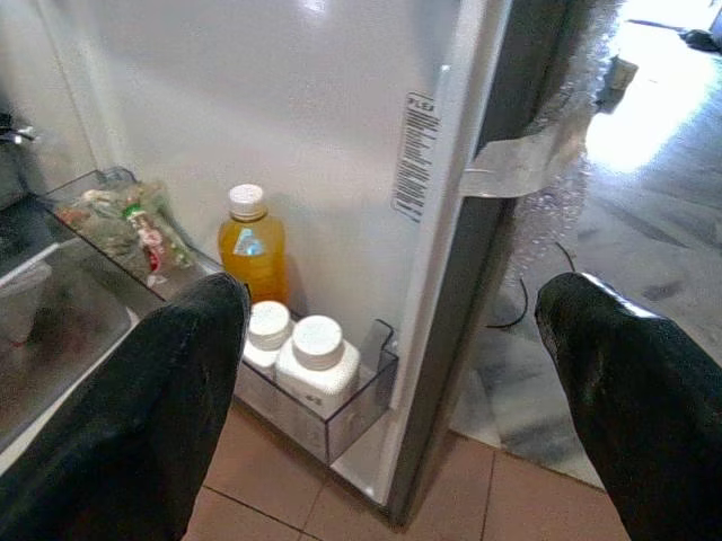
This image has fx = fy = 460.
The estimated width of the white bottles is 2.6in.
